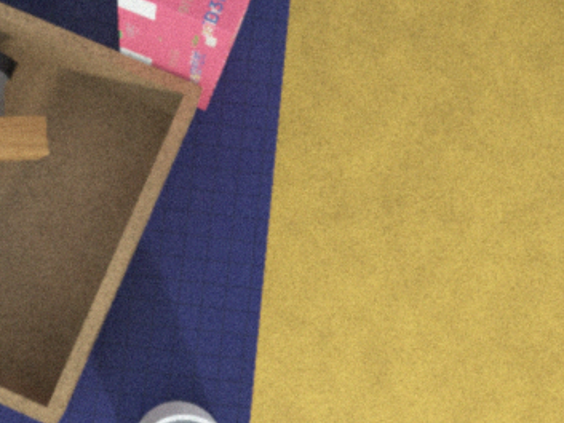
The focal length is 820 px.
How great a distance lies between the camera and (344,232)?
137.1cm

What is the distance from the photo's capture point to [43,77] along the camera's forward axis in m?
0.638

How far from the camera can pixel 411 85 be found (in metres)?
1.419

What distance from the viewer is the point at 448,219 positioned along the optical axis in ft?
4.605

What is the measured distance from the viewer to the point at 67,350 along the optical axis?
2.028 feet

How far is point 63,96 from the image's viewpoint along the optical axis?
2.098 feet

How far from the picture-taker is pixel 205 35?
496 mm

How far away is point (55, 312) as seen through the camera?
62.0cm

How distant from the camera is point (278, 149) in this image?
1368 mm
